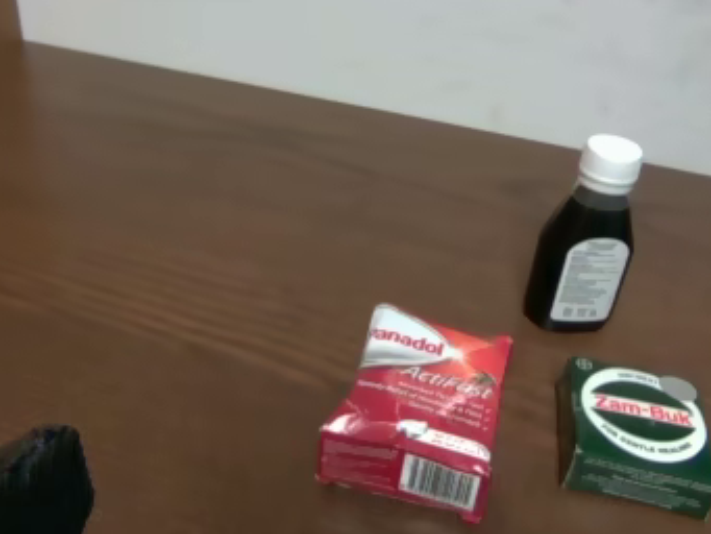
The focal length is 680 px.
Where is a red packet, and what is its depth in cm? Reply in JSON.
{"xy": [413, 414], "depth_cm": 27.4}
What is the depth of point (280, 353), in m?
0.351
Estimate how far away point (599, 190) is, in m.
0.342
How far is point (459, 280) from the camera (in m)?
0.422
